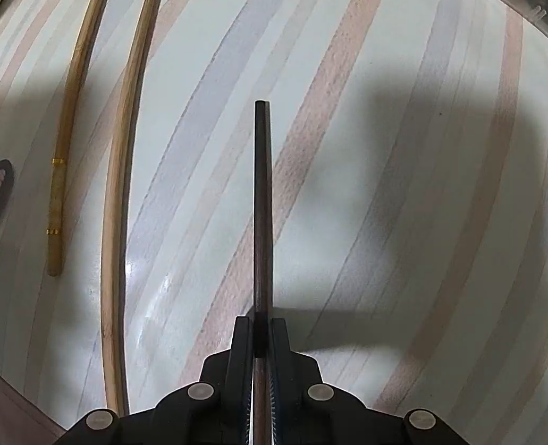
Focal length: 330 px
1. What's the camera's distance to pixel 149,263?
Pixel 149,263 lies at roughly 128 mm from the camera.
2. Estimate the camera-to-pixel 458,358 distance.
Relative to the camera, pixel 458,358 sits at a depth of 122 mm.
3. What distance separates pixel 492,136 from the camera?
Pixel 492,136 sits 124 mm from the camera.
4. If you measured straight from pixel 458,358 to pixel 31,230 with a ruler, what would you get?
The Euclidean distance from pixel 458,358 to pixel 31,230 measures 213 mm.
